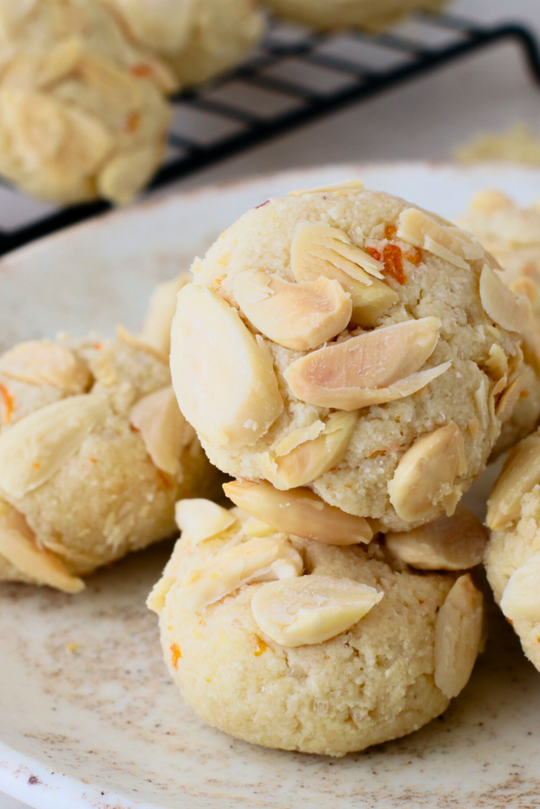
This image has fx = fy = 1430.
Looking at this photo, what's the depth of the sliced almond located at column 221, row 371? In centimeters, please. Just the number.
16.5
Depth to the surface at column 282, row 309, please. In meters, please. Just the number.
0.165
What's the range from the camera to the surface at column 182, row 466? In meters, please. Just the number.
0.206
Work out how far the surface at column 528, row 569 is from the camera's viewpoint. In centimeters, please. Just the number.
16.9
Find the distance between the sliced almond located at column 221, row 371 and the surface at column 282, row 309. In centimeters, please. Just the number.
1.0
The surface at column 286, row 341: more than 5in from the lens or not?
yes
